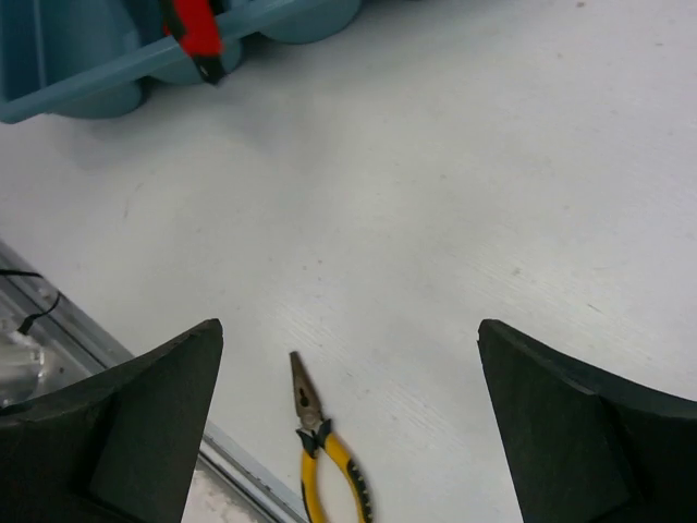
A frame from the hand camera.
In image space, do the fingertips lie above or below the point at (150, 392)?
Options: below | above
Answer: above
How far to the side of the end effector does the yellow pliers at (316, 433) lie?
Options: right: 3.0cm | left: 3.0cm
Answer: left: 3.0cm
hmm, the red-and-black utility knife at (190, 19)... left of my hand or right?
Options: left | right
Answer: left
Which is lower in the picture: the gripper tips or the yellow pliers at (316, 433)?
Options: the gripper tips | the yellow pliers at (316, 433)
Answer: the yellow pliers at (316, 433)
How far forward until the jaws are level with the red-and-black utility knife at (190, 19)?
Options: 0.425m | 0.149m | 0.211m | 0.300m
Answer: 0.211m
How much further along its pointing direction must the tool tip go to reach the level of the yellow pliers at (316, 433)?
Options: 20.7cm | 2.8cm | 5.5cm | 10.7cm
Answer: 5.5cm
